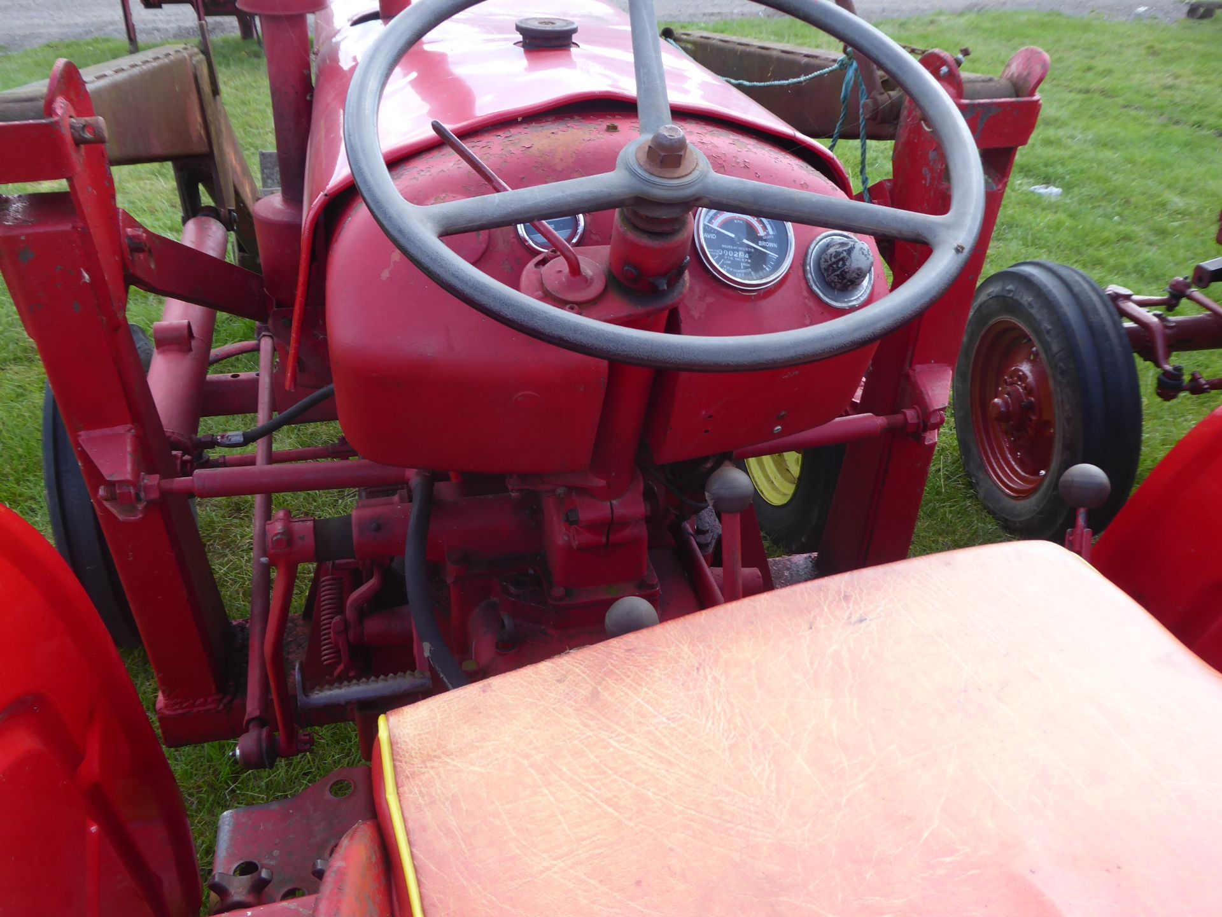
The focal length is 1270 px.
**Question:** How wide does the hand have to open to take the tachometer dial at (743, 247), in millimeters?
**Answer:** About 87 mm across.

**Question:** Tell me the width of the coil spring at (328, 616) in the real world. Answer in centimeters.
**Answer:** My estimate is 2.8 cm.

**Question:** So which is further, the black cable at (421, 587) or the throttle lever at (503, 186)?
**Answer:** the black cable

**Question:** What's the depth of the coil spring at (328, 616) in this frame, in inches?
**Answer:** It's about 59.2 in away.

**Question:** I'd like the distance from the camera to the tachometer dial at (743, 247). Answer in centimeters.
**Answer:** Its depth is about 110.1 cm.

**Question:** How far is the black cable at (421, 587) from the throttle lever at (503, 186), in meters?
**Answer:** About 0.421 m, straight-line.

